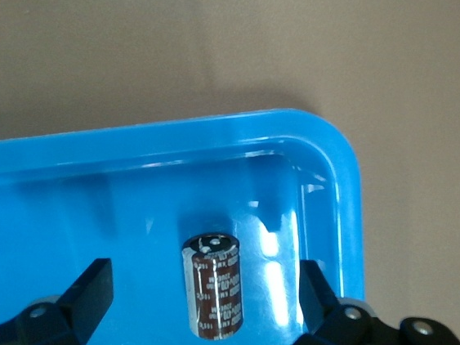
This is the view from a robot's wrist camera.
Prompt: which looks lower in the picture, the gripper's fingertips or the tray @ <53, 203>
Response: The gripper's fingertips.

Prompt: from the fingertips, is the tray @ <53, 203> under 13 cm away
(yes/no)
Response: Yes.

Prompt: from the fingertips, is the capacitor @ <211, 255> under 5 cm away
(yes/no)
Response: Yes.

